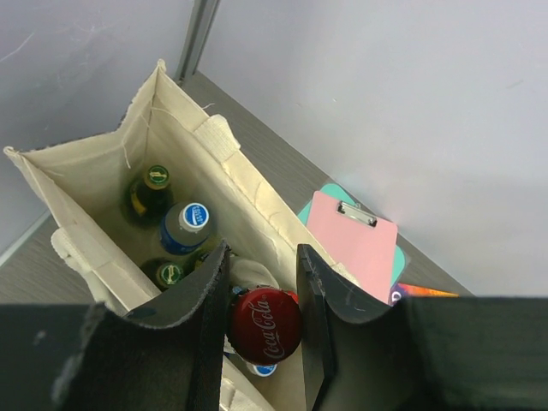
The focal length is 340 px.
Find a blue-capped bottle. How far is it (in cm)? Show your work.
Position in the image: (185, 227)
Edge pixels: (159, 228), (211, 228)
Size in pixels = 211 - 159 = 52 px
Physical size ≈ 6.4 cm
Distance from the camera = focal length × physical size / size in pixels = 340 × 6.4 / 52 = 41.8 cm
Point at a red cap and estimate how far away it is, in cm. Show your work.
Position in the image: (265, 329)
Edge pixels: (258, 364), (273, 289)
Size in pixels = √((273 - 258)² + (364 - 289)²) = 76 px
Physical size ≈ 2.6 cm
Distance from the camera = focal length × physical size / size in pixels = 340 × 2.6 / 76 = 11.6 cm
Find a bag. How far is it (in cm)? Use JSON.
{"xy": [80, 177], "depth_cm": 30.5}
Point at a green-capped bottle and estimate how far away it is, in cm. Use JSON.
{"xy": [149, 196], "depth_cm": 42.7}
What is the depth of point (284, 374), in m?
0.38
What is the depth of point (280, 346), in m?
0.12
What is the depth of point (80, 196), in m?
0.34
